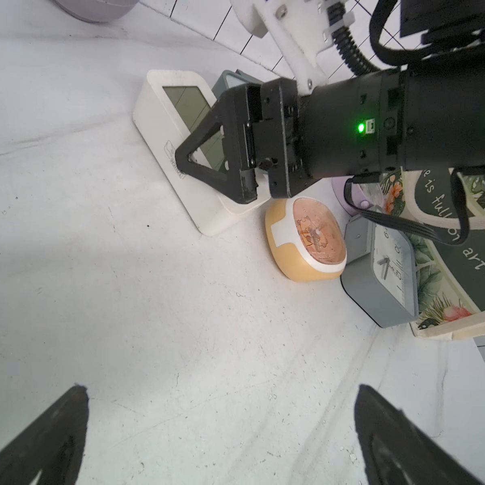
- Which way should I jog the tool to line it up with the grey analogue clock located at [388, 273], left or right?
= right
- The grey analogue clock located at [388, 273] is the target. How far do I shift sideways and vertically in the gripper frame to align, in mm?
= 219 to the right, 99 down
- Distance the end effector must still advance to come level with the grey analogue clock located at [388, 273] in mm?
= 230
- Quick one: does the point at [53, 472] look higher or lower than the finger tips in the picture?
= lower
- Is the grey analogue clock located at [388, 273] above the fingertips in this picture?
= yes
